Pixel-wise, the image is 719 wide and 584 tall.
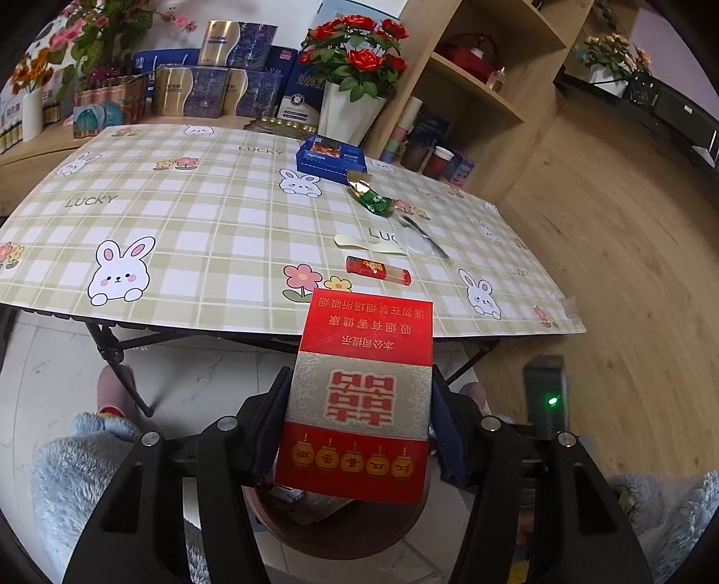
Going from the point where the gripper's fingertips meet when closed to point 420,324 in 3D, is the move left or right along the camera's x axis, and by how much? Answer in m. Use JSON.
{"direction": "right", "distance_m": 0.028}

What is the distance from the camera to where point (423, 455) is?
0.300 feet

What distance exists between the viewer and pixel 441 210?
59.4 centimetres

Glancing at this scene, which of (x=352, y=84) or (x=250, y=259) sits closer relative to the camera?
(x=250, y=259)

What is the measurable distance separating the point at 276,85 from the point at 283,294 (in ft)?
2.54

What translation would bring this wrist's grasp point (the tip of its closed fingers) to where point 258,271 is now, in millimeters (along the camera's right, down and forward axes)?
(-101, -63, 140)

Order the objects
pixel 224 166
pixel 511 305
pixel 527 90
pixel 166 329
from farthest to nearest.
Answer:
pixel 527 90 > pixel 511 305 > pixel 224 166 > pixel 166 329

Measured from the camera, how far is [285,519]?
0.38 meters

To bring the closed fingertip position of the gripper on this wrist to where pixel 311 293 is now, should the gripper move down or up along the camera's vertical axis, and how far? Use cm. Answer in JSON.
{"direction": "up", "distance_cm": 4.0}

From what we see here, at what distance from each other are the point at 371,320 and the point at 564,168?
0.97 m

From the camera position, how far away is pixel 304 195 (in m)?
0.41

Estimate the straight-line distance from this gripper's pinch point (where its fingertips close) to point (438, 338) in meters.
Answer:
0.20

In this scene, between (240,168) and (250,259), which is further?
(240,168)

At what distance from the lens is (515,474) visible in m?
0.05

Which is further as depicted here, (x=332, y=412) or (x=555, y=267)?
(x=555, y=267)

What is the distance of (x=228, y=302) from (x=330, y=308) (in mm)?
153

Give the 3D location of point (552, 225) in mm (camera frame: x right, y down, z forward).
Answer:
(635, -237, 713)

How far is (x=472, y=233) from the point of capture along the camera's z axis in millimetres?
578

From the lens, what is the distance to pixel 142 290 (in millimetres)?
198

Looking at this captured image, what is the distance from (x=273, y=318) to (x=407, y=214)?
357mm

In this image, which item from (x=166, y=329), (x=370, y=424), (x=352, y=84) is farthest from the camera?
(x=352, y=84)

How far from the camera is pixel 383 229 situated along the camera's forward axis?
1.383 ft

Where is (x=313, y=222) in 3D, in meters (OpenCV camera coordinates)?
(-0.060, -0.105, 0.365)

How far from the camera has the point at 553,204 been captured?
2.320ft

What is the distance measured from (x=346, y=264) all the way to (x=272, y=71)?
31.13 inches

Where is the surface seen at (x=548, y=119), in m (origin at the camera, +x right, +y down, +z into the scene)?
(0.668, -0.627, 0.641)

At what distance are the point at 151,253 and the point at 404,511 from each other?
46.1 cm
